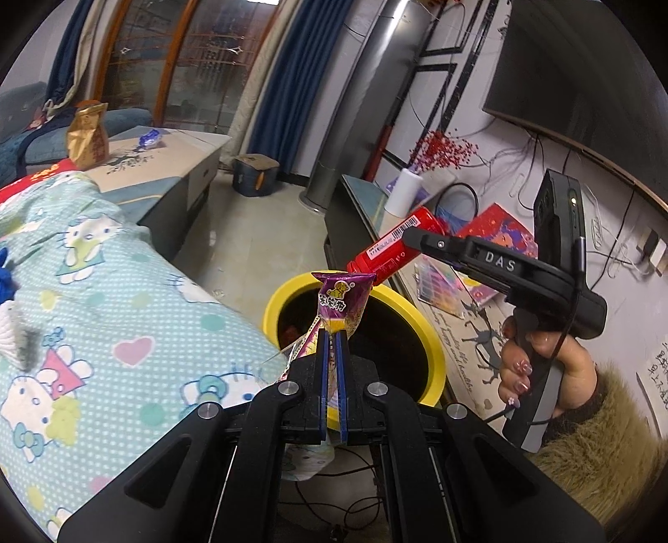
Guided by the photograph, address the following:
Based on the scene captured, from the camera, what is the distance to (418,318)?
41.2 centimetres

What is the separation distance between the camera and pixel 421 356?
0.383m

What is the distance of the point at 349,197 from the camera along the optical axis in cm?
108.1

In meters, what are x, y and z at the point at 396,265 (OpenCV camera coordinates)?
(0.059, -0.009, 0.232)

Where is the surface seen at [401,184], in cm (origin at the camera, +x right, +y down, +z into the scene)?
(27.6, -35.9, 95.8)

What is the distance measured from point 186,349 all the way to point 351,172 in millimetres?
1786

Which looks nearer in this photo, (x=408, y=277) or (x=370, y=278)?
(x=370, y=278)

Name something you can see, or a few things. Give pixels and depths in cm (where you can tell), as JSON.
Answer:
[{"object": "cartoon-print cover", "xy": [105, 318]}, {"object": "red container", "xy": [390, 251], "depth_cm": 22.8}, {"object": "purple snack wrapper", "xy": [339, 302], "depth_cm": 12.6}, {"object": "yellow-rimmed trash bin", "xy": [430, 334], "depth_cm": 38.6}]

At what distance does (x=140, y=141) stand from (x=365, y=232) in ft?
3.699

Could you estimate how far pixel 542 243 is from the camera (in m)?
0.164

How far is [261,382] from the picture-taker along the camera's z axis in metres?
0.183

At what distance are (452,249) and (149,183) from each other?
2.768 feet

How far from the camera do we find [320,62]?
1403mm

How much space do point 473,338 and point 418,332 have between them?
0.267 m

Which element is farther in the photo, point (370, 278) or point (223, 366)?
point (223, 366)

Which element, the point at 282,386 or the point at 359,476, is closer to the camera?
the point at 282,386

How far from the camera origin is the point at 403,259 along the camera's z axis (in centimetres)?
22.7

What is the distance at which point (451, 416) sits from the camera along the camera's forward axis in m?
0.061
